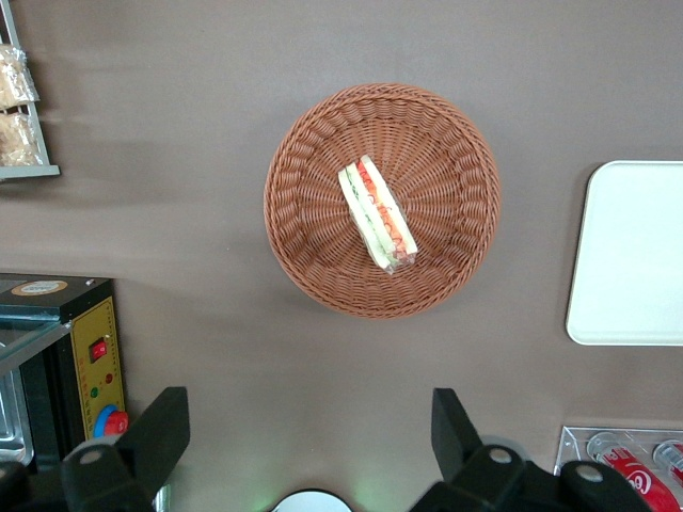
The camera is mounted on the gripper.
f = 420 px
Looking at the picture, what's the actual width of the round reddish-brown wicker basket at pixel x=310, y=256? 29 cm.
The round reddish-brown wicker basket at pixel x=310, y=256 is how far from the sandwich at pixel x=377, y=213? 13 cm.
